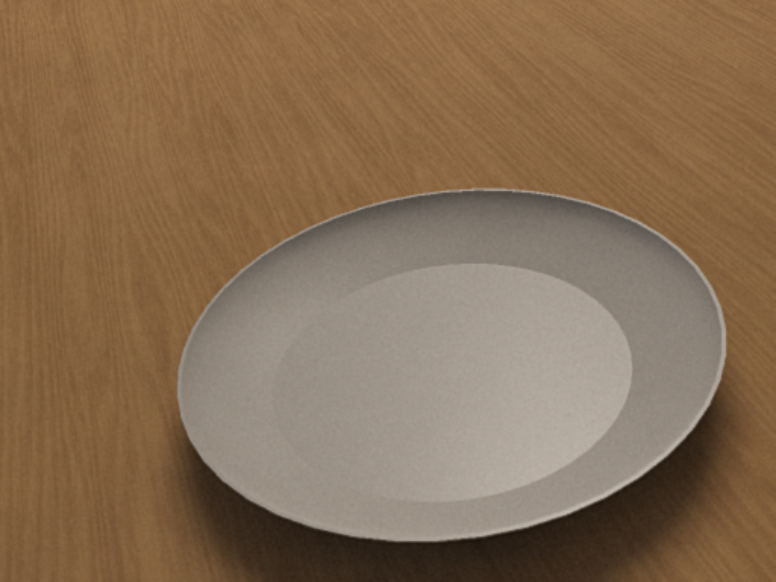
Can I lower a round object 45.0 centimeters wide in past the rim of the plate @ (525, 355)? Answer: No
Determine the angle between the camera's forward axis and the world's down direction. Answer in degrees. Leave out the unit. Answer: 55
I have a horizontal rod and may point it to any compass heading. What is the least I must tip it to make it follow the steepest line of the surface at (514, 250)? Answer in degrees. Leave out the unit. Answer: 24
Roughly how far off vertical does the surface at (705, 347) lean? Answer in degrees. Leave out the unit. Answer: 54
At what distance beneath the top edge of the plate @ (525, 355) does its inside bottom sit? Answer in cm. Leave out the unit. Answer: 1.9
